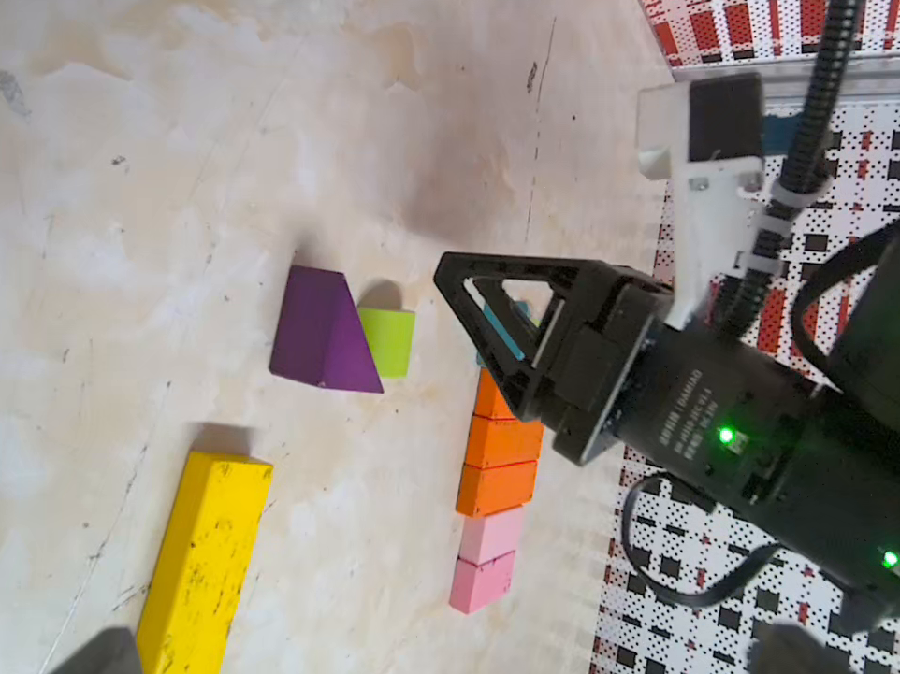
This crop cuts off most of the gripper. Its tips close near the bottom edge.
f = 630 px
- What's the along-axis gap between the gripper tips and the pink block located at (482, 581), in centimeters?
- 22.6 centimeters.
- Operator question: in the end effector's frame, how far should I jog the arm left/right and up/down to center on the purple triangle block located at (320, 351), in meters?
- Move the gripper 0.047 meters left and 0.035 meters down.
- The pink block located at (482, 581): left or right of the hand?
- My answer: right.
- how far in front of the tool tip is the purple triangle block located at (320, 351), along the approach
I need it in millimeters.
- Still 145 millimeters.
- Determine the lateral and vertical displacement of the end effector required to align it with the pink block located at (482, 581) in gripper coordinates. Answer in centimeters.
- In the gripper's frame, pointing the fingers straight at the pink block located at (482, 581) calls for a shift of 2.4 centimeters right and 24.5 centimeters down.
